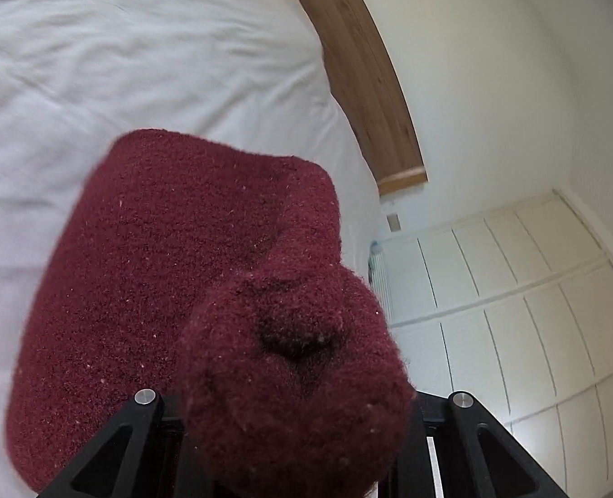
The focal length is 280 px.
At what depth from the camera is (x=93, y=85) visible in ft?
0.602

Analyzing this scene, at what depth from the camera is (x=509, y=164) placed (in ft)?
5.469

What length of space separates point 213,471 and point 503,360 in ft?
5.919

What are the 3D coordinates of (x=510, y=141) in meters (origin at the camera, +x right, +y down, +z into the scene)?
(1.494, -0.795, 1.542)

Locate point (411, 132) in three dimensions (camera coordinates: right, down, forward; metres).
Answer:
(0.678, -0.747, 1.606)

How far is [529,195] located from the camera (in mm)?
1812

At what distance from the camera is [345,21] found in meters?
1.165

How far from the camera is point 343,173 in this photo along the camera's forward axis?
1.174m

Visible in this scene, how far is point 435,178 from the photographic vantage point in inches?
72.15

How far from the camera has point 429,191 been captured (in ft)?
6.269

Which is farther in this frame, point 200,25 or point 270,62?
point 270,62

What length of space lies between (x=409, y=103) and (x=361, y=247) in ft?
3.308

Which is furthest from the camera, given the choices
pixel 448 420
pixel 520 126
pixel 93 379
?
pixel 520 126

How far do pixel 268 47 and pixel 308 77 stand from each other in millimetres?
277

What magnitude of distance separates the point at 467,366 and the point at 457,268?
2.427 feet

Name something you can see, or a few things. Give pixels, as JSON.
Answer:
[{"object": "dark red fuzzy knit garment", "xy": [174, 271]}]

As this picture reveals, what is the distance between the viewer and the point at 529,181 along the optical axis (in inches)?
67.95

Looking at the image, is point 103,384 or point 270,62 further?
point 270,62
